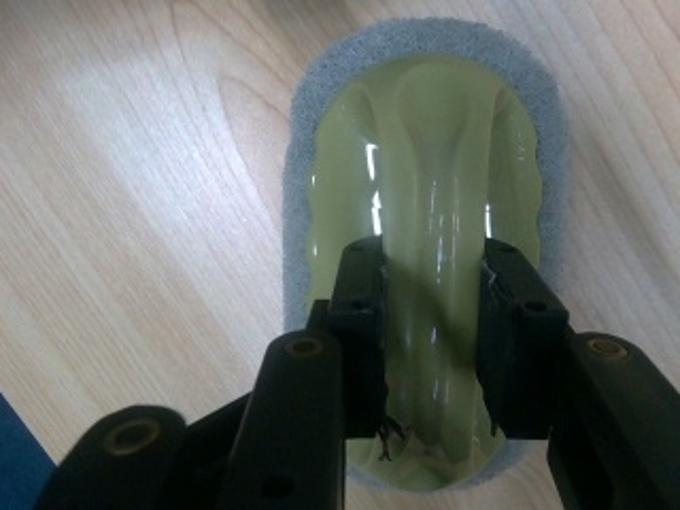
What distance is the surface at (398, 69) from the camera at? In centimeters, please. Return JSON. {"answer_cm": 9}
How far away does the surface at (519, 188) sit from the point where this was shot? In centimeters, please. Return JSON. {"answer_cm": 10}
Does the surface at (7, 296) or the surface at (600, 347) sit farther from the camera? Return JSON. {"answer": "surface at (7, 296)"}
Is the surface at (375, 185) or is the surface at (615, 98) the farther one from the camera? Return JSON. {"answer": "surface at (615, 98)"}
Guess how far the surface at (379, 181) is from the lens. In centimeters, please. Return JSON. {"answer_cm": 9}
Any idea how far the surface at (519, 188) is from the surface at (398, 69)? In centimeters, please. Return JSON. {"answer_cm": 4}
The surface at (375, 185) and the surface at (600, 347): distance? In centimeters, please. Return JSON. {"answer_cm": 5}
